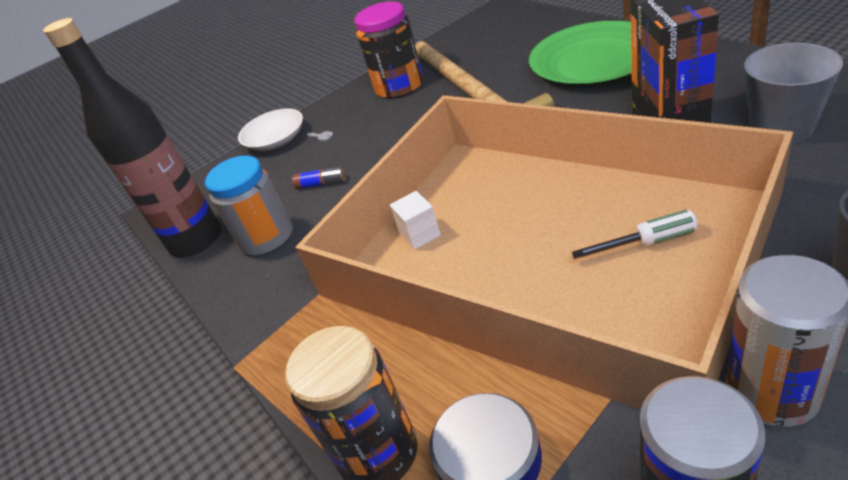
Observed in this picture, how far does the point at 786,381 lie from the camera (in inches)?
16.65

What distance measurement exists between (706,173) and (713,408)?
375 mm

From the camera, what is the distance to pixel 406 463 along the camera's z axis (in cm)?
49.5

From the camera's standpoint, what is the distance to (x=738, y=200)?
2.103 feet

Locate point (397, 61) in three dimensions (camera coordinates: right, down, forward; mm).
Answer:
(-41, -273, 947)

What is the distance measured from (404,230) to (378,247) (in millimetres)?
43

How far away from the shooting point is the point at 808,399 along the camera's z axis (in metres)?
0.436

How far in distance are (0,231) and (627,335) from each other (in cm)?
283.3

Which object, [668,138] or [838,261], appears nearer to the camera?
[838,261]

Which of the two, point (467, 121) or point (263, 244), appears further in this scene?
point (467, 121)

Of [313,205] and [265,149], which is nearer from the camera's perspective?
[313,205]

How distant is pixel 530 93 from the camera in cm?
90.5

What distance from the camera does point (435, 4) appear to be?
332.8cm

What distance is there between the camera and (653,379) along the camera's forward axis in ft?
1.516

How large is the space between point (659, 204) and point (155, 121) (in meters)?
0.576

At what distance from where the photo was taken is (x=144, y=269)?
7.045 feet

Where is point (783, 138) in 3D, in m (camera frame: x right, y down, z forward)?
(0.345, -0.097, 0.593)
